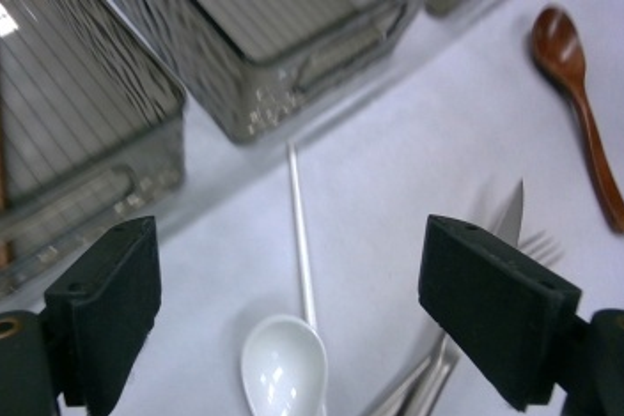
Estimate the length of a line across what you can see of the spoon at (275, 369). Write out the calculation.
True size: about 4.4 cm
Edges: (241, 369), (327, 369)
Apparent size = 327 - 241 = 86 px
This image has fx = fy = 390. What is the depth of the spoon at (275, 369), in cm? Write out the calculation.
Distance from the camera = focal length * true size / apparent size = 390 * 4.4 / 86 = 20.0 cm
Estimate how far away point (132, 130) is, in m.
0.233
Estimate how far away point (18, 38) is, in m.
0.242
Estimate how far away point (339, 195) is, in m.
0.241
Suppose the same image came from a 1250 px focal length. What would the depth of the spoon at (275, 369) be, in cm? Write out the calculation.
Distance from the camera = focal length * true size / apparent size = 1250 * 4.4 / 86 = 64.0 cm
